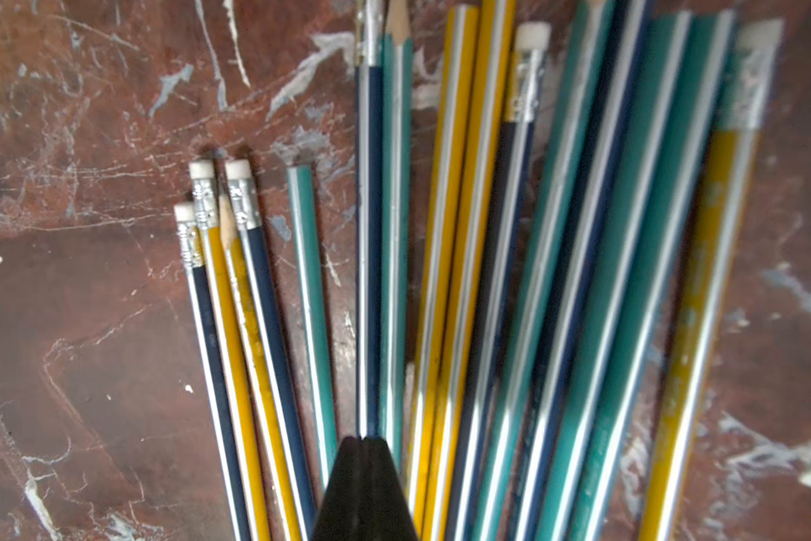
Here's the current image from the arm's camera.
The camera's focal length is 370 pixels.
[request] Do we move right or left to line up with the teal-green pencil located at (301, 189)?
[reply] left
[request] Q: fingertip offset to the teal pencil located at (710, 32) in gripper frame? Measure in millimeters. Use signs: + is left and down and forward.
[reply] [-69, -89, 21]
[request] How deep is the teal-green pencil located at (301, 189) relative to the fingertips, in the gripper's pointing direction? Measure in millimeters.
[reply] 41
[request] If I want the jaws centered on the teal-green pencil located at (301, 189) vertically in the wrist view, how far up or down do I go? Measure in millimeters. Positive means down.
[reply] -51
